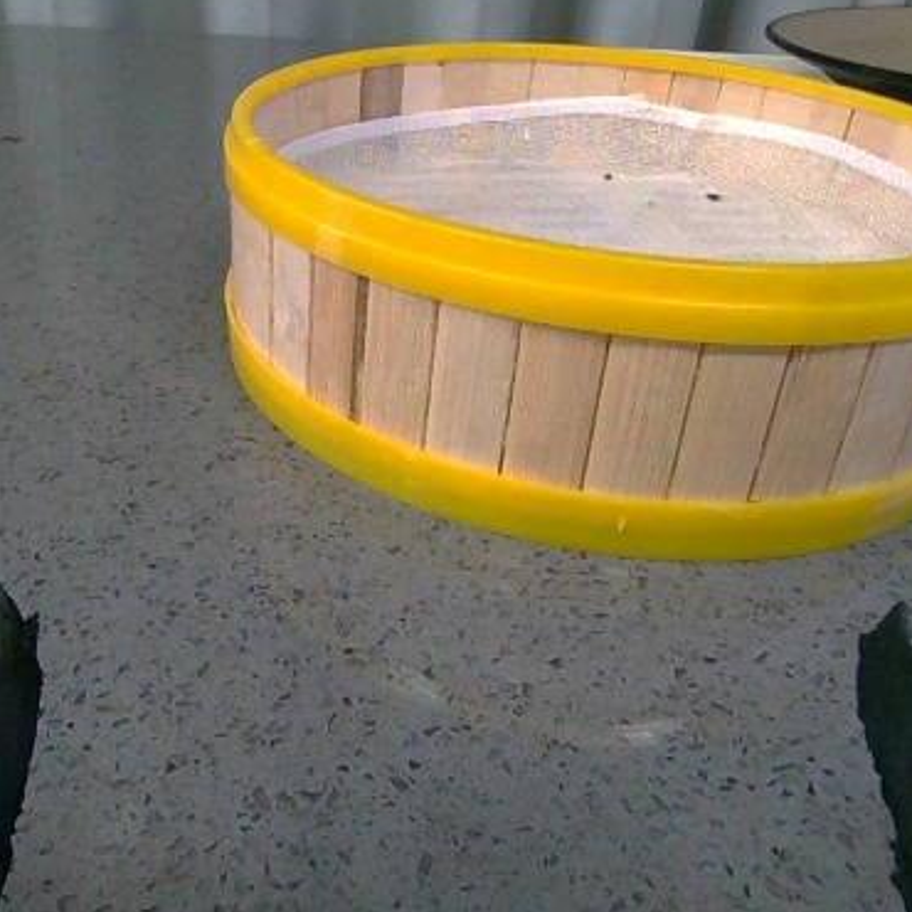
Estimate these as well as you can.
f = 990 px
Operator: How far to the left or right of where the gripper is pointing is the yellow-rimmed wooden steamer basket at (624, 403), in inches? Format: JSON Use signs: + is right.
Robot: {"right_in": 1.8}
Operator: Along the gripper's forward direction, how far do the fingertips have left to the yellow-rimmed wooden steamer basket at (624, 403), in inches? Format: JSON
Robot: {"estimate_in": 3.8}
